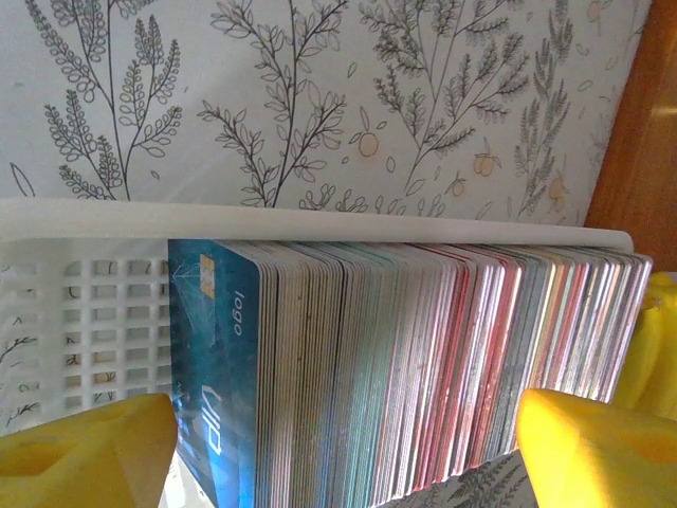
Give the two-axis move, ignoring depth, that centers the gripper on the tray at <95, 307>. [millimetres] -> Approximately 76 millimetres left and 4 millimetres up.
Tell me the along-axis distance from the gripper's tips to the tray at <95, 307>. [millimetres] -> Around 38 millimetres forward.
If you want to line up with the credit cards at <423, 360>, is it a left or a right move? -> Right.
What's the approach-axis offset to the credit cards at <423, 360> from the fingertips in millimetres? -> Approximately 30 millimetres.
